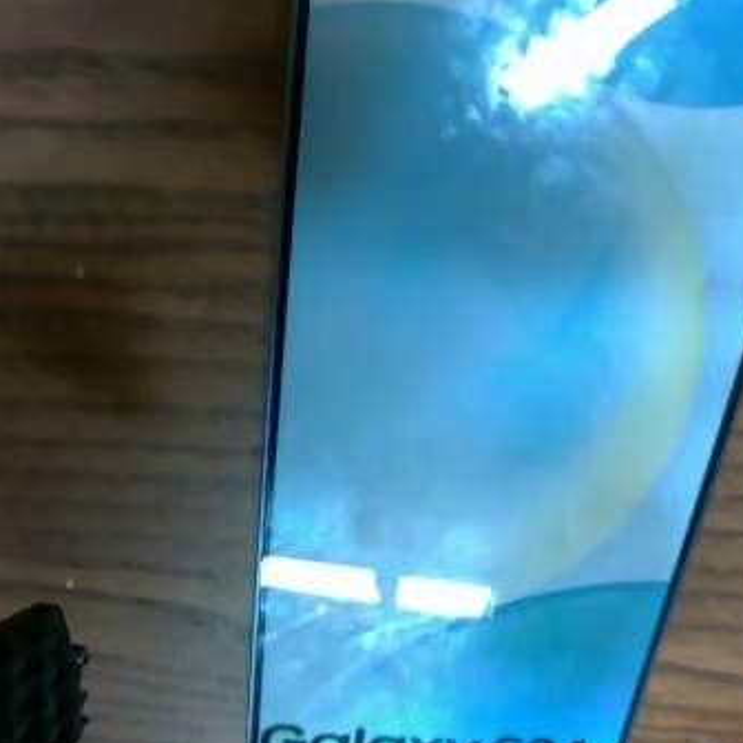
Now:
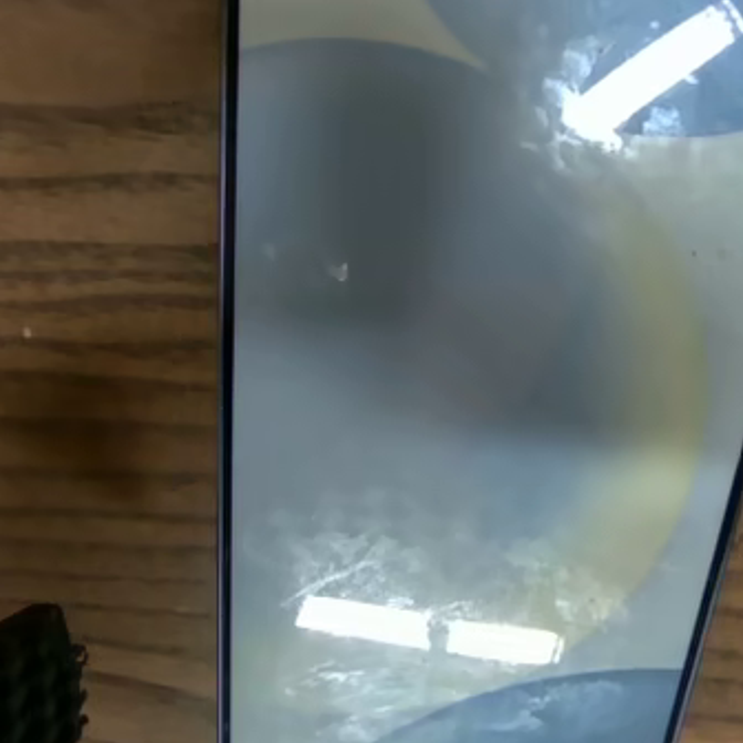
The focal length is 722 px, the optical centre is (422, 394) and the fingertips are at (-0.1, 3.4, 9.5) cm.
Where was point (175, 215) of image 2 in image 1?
[230, 163]
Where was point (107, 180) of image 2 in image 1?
[166, 126]
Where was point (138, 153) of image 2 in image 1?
[197, 102]
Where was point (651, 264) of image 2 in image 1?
[663, 221]
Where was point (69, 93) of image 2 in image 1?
[131, 42]
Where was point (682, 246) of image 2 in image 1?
[693, 203]
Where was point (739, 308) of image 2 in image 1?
[737, 260]
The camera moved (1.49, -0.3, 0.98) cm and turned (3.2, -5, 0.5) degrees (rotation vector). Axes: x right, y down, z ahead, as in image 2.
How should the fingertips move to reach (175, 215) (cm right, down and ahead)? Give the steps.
Same point in image 1: (230, 163)
Lens distortion: small
With the camera's turn undone = (230, 163) rotated by (-3.2, 5, -0.5) degrees = (297, 212)
Shift in x = 297 − 175 = 122 px
Pixels from centre = 297 − 422 = -125 px
Depth = (focal length × move right − pixels from centre × move ahead) ÷ shift = (722 × 1.49 − (-125) × 0.98) ÷ 122 = (1075.78 − (-122.5)) ÷ 122 = 1198.28 ÷ 122 = 9.8 cm
Right of the camera = (x − centre x) × depth ÷ focal length = (175 − 422) × 9.8 ÷ 722 = -3.4 cm
Down from the camera = (y − centre y) × depth ÷ focal length = (215 − 394) × 9.8 ÷ 722 = -2.4 cm
From the fingertips = (right, down, depth) − fingertips = (-3.4, -2.4, 9.8) − (-0.1, 3.4, 9.5) = (-3.3, -5.8, 0.3) cm
Between the fingers? no
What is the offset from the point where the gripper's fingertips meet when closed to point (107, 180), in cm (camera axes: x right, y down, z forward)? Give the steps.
Same point in image 1: (166, 126)
Lens distortion: small
With the camera's turn undone = (166, 126) rotated by (-3.2, 5, -0.5) degrees = (237, 179)
Shift in x = 237 − 107 = 130 px
Pixels from centre = 237 − 422 = -185 px
Depth = (focal length × move right − pixels from centre × move ahead) ÷ shift = (722 × 1.49 − (-185) × 0.98) ÷ 130 = (1075.78 − (-181.3)) ÷ 130 = 1257.08 ÷ 130 = 9.7 cm
Right of the camera = (x − centre x) × depth ÷ focal length = (107 − 422) × 9.7 ÷ 722 = -4.2 cm
Down from the camera = (y − centre y) × depth ÷ focal length = (180 − 394) × 9.7 ÷ 722 = -2.9 cm
From the fingertips = (right, down, depth) − fingertips = (-4.2, -2.9, 9.7) − (-0.1, 3.4, 9.5) = (-4.1, -6.3, 0.2) cm
Between the fingers? no
